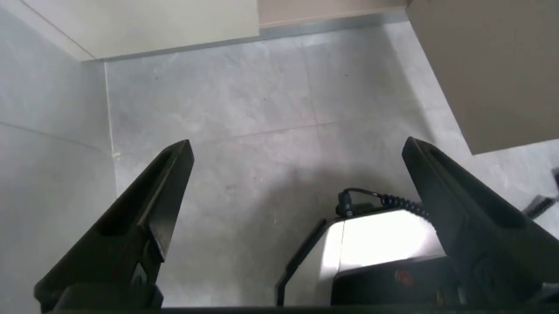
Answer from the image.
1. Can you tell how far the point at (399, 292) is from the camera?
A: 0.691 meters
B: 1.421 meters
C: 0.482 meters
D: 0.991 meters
C
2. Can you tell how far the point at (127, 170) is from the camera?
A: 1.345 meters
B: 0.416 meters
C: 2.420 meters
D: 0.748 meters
D
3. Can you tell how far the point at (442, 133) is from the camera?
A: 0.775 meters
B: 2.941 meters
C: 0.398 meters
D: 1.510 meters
A
